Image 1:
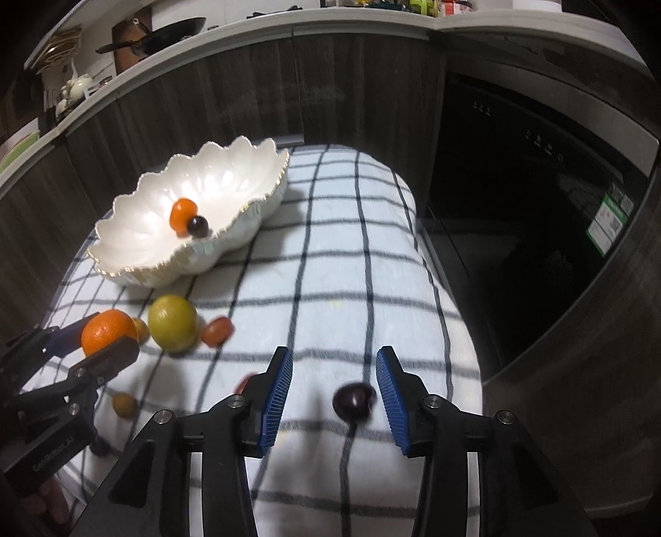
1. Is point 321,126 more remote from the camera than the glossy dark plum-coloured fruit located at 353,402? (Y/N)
Y
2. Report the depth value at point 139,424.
roughly 5.6 inches
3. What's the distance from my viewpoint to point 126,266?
roughly 9.5 inches
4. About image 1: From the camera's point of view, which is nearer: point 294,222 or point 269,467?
point 269,467
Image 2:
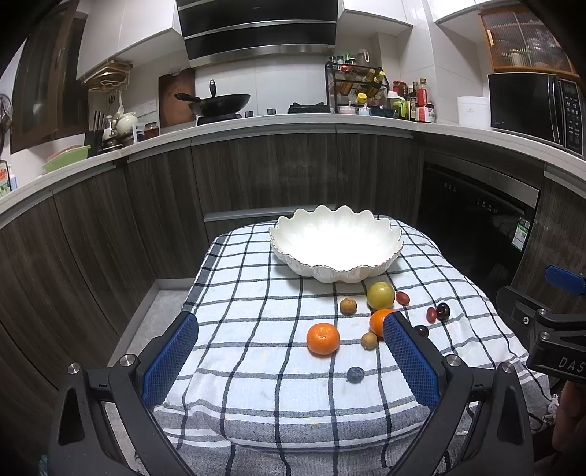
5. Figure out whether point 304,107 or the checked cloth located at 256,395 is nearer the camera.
the checked cloth located at 256,395
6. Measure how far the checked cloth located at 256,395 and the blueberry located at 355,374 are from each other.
roughly 4.8 inches
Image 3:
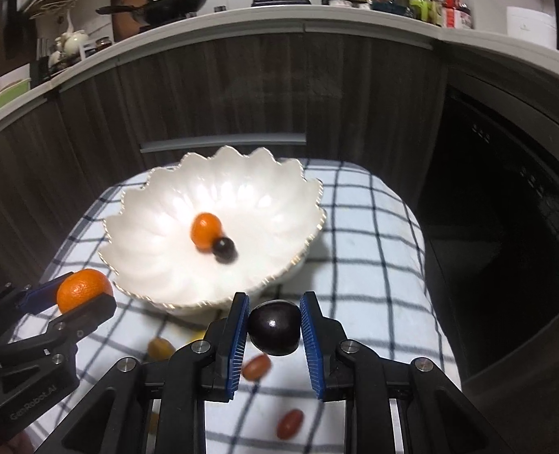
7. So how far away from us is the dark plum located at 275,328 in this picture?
roughly 4.1 inches
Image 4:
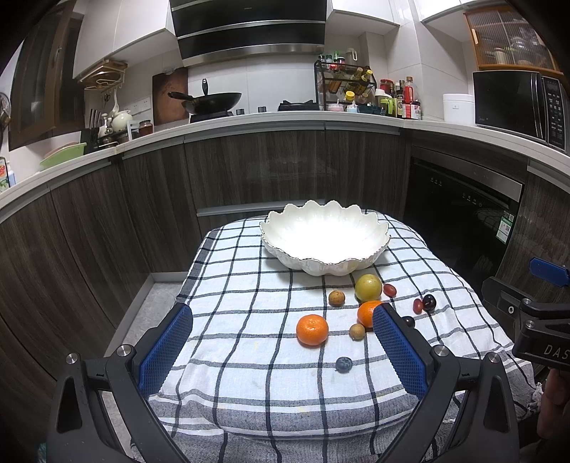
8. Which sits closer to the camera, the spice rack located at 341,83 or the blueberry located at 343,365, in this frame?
the blueberry
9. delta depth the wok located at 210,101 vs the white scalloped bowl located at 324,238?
roughly 12.4 inches
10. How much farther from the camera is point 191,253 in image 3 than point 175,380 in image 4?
3.5 inches
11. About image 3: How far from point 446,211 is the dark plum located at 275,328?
roughly 27.1 inches
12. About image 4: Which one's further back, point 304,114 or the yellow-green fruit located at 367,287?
point 304,114
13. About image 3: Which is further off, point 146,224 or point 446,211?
point 446,211
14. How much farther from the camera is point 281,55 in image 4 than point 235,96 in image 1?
19.0 inches
